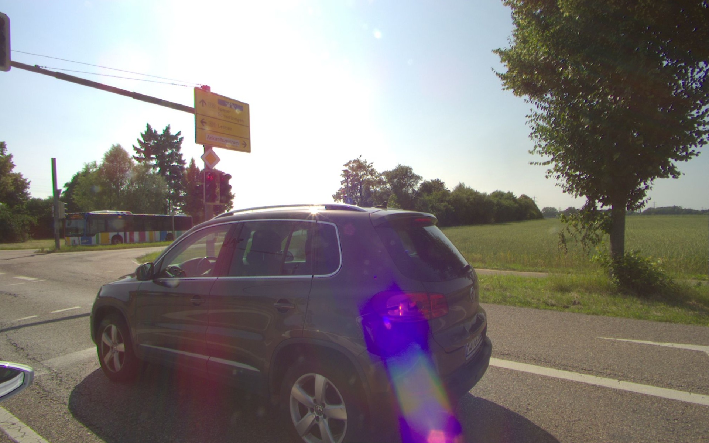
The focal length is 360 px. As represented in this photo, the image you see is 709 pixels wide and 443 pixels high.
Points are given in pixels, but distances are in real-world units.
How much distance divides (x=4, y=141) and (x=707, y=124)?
55.0 metres

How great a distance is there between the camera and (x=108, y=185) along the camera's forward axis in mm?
41930

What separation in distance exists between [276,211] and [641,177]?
8523 mm

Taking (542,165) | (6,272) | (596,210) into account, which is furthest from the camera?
(6,272)

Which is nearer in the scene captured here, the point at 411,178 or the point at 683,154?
the point at 683,154

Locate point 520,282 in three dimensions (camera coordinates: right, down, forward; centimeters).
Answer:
(436, 139, 958)

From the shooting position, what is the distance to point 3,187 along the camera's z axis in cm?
3802

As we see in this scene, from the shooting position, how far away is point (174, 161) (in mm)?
61056

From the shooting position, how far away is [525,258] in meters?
14.8

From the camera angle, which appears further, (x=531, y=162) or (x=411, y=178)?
(x=411, y=178)

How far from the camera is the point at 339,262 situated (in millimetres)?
2360

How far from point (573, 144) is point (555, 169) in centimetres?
64

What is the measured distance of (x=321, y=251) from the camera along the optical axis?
8.32ft

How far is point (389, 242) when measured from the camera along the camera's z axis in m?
2.41

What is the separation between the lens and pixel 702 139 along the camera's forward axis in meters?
7.40

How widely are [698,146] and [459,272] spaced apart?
26.5 feet

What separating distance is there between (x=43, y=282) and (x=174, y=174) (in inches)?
2182

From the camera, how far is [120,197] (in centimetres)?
4232

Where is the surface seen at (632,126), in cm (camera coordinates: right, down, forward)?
(547, -192, 713)

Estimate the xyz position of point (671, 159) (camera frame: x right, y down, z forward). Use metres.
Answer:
(6.25, -1.31, 7.15)

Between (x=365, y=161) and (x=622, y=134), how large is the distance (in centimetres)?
6582

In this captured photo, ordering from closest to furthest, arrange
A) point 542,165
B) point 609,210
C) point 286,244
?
point 286,244 < point 609,210 < point 542,165

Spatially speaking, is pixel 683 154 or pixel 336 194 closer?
pixel 683 154
